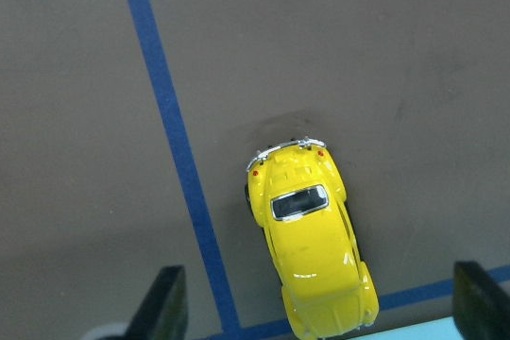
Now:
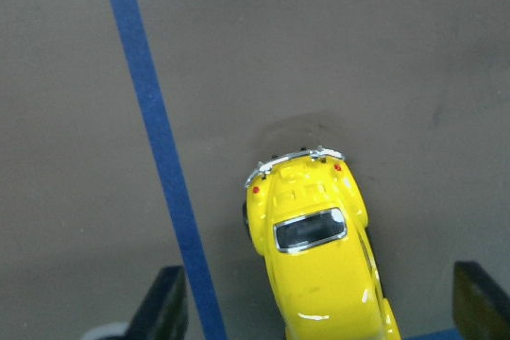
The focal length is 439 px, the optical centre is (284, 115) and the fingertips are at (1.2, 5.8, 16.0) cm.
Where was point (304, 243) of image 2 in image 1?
[295, 213]
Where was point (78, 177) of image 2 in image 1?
[108, 167]
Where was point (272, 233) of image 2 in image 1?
[269, 206]
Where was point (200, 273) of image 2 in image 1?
[210, 245]
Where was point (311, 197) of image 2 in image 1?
[300, 177]
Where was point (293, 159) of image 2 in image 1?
[284, 147]
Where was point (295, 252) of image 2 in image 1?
[288, 220]
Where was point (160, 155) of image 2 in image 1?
[175, 147]
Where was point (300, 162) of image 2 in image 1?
[291, 150]
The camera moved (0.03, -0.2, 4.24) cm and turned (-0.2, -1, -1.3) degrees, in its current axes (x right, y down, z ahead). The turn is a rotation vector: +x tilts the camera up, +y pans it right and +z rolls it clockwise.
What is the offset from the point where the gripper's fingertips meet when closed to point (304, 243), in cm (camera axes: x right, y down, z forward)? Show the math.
In image 1: (295, 213)
Lens distortion: small
With the camera's turn undone = (295, 213) rotated by (0.2, 1, 1.3) degrees = (300, 212)
Parallax in y = 212 - 243 = -31 px
Pixels from centre = 212 - 115 = 97 px
Depth = (focal length × move down - pixels from centre × move ahead) / parallax = (439 × (-0.2) - 97 × 4.24) / (-31) = (-87.8 - 411.28) / (-31) = -499.08 / (-31) = 16.1 cm
Right of the camera = (x - centre x) × depth / focal length = (304 - 284) × 16.1 / 439 = 0.7 cm
Down from the camera = (y - centre y) × depth / focal length = (243 - 115) × 16.1 / 439 = 4.7 cm
From the fingertips = (right, down, depth) - fingertips = (0.7, 4.7, 16.1) - (1.2, 5.8, 16.0) = (-0.5, -1.1, 0.1) cm
Between the fingers? maybe
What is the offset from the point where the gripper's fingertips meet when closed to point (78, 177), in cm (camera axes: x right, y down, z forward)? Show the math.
In image 1: (108, 167)
Lens distortion: small
With the camera's turn undone = (108, 167) rotated by (0.2, 1, 1.3) degrees = (116, 161)
Parallax in x = 116 - 78 = 38 px
Pixels from centre = 116 - 284 = -168 px
Depth = (focal length × move right - pixels from centre × move ahead) / parallax = (439 × 0.03 - (-168) × 4.24) / 38 = (13.17 - (-712.32)) / 38 = 725.49 / 38 = 19.1 cm
Right of the camera = (x - centre x) × depth / focal length = (78 - 284) × 19.1 / 439 = -9.0 cm
Down from the camera = (y - centre y) × depth / focal length = (177 - 115) × 19.1 / 439 = 2.7 cm
From the fingertips = (right, down, depth) - fingertips = (-9.0, 2.7, 19.1) - (1.2, 5.8, 16.0) = (-10.2, -3.1, 3.1) cm
Between the fingers? no
